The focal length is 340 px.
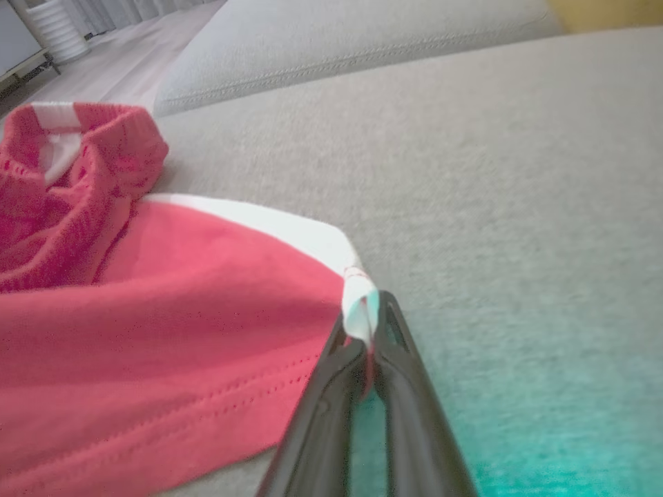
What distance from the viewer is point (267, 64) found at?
0.44 m

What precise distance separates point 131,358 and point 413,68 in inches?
9.45

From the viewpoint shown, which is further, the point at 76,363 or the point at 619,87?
the point at 619,87

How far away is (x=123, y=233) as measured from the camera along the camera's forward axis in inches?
6.17

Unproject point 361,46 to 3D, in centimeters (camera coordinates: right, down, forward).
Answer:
(3.6, -23.6, 41.4)

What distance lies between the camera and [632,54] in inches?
7.65

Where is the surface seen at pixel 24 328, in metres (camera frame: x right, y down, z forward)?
(-0.091, 0.024, 0.105)

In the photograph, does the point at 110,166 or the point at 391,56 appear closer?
the point at 110,166

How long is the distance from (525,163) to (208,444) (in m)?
0.15

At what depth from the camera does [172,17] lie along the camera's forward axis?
117.06 inches

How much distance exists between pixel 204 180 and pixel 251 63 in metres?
0.33

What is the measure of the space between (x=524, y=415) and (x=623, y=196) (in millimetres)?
92

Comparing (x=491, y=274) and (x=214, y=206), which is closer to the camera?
(x=491, y=274)

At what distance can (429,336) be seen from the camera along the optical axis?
94mm

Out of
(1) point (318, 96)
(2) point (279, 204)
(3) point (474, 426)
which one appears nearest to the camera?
(3) point (474, 426)

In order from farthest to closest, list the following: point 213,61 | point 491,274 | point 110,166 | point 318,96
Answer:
point 213,61, point 318,96, point 110,166, point 491,274

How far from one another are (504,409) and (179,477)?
84mm

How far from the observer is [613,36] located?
224mm

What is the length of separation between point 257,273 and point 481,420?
78 millimetres

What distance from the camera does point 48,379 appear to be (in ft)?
0.34

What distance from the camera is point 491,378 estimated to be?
83 millimetres

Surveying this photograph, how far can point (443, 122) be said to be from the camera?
17.2cm

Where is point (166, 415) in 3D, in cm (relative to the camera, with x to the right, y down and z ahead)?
(-4.5, 4.6, 9.4)
